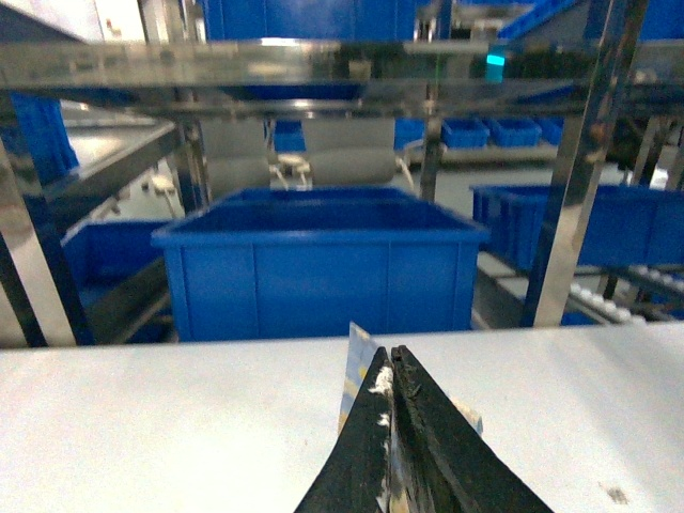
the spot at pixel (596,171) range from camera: 0.486m.
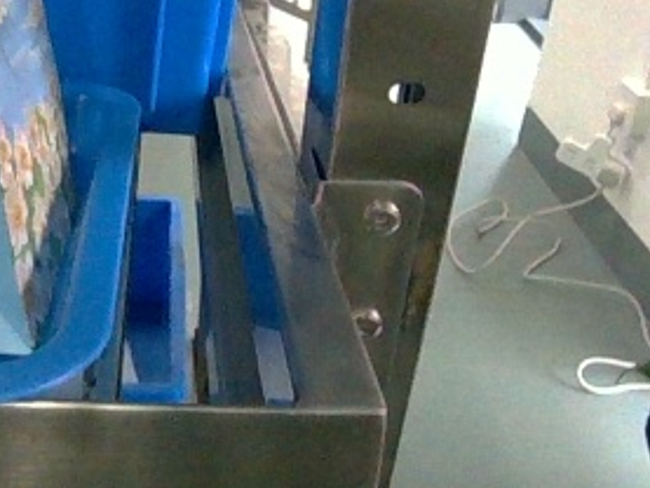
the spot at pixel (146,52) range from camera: 0.450m.
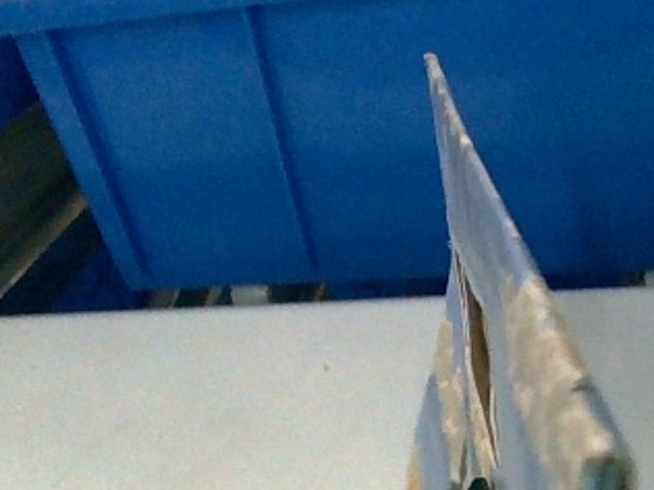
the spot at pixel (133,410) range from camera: 0.363m.
